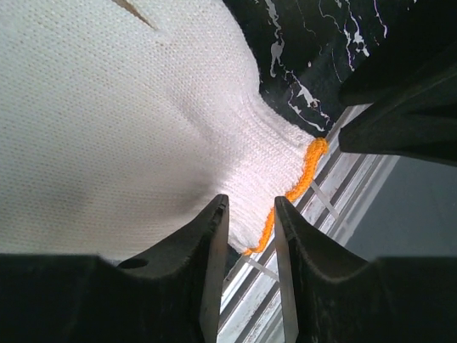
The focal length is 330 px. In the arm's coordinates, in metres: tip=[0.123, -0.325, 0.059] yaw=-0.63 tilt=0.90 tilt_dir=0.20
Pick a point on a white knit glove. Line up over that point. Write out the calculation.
White knit glove: at (127, 113)
Where the gripper would land: (220, 189)
Gap right in the picture: about -0.040 m
Gap up in the picture: about 0.040 m
Picture right, in the arm's axes = (cos(yaw), sin(yaw)) = (cos(-0.63), sin(-0.63)) = (0.808, -0.589)
Picture up, in the arm's axes = (-sin(yaw), cos(yaw)) = (0.589, 0.808)
Move = gap right * picture right + gap up * picture up = -0.040 * (0.808, -0.589) + 0.040 * (0.589, 0.808) = (-0.009, 0.056) m
New position = tip + move = (0.123, -0.325) + (-0.009, 0.056) = (0.114, -0.269) m
Length of the move = sqrt((-0.009)^2 + 0.056^2) = 0.057 m
Lined up before the move (within 0.02 m)? 0.057 >= 0.02, so no
